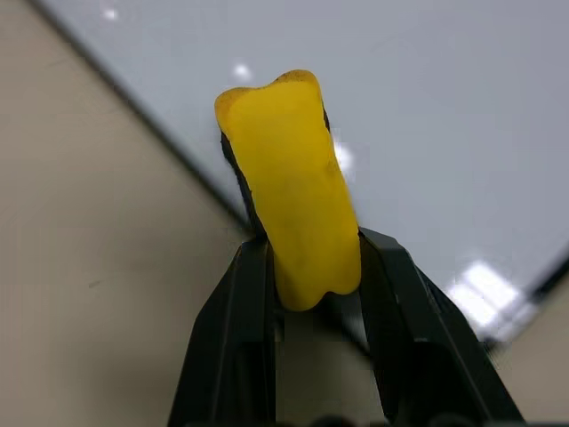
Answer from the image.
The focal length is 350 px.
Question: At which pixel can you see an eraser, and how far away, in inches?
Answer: (293, 187), 3.5 inches

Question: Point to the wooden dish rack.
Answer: Wooden dish rack not visible

